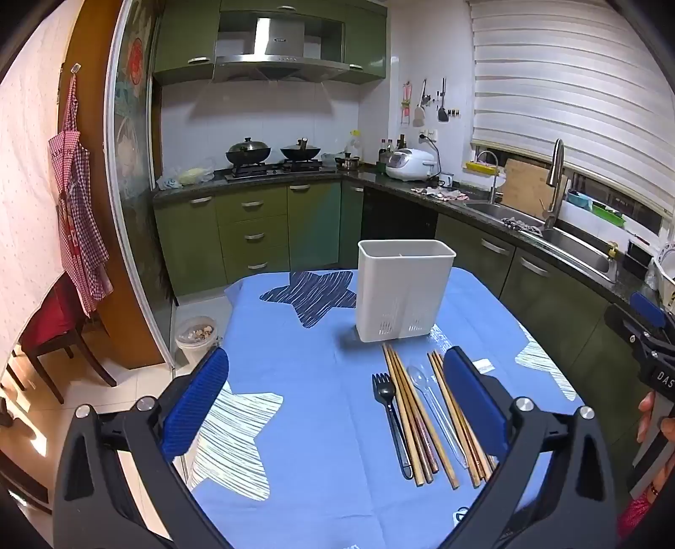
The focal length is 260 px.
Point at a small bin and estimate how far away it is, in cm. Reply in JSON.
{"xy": [401, 275], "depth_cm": 35.7}
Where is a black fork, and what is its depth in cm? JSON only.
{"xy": [383, 386], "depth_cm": 33.4}
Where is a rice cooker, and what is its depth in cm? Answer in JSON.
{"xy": [409, 164], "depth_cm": 143.4}
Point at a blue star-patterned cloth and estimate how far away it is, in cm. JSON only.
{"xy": [312, 294], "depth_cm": 54.1}
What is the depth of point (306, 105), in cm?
184.4
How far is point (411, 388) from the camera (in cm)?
33.0
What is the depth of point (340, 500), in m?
0.196
